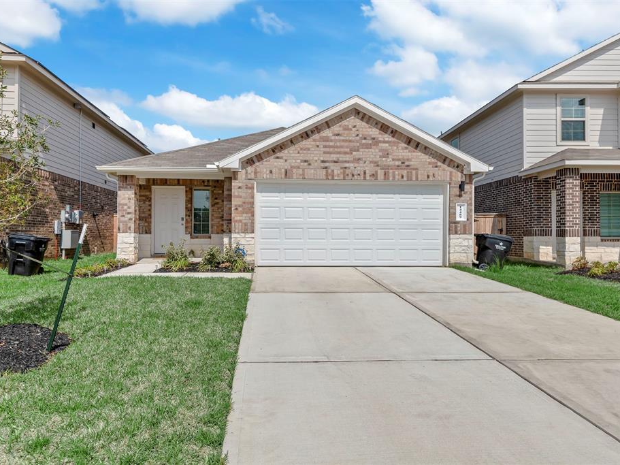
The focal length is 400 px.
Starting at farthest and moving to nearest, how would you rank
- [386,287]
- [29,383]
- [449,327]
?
[386,287], [449,327], [29,383]

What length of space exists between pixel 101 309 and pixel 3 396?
117 inches

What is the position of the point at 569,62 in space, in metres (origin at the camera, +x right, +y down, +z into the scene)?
(9.25, -6.04, 14.69)

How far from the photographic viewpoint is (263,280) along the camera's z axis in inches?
370

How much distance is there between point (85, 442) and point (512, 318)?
5.82m

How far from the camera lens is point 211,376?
3.75 meters

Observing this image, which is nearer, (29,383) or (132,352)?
(29,383)

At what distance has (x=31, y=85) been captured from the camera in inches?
469

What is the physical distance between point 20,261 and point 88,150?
23.2 feet

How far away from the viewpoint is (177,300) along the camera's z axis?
22.3 feet

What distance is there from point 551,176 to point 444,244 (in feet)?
15.9

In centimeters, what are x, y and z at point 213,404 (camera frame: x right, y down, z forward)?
(-78, 138, 321)

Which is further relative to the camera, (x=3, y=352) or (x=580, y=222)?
(x=580, y=222)

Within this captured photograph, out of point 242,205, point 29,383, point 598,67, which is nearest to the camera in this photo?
point 29,383

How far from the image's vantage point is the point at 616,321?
20.3ft

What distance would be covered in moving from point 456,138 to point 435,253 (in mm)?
10223

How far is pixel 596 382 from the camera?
12.7ft

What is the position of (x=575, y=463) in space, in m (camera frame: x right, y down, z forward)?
(1.70, 1.49, 2.65)

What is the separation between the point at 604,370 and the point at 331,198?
326 inches

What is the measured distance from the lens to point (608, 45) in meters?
14.9

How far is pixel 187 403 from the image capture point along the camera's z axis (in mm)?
3207

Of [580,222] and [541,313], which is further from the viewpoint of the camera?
[580,222]

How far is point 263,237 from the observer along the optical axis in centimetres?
1159
